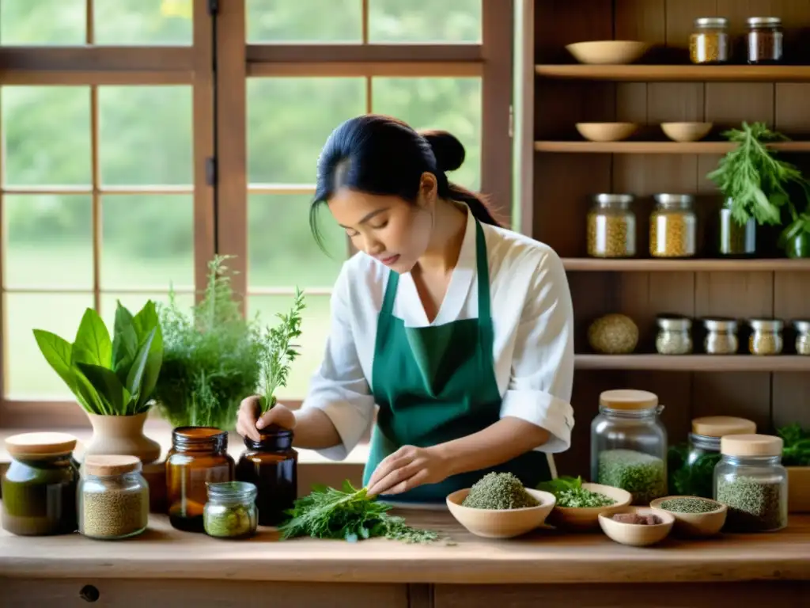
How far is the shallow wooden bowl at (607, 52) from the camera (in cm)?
310.0
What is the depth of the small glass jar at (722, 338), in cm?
319.5
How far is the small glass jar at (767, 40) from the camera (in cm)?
309.6
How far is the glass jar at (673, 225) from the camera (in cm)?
317.2
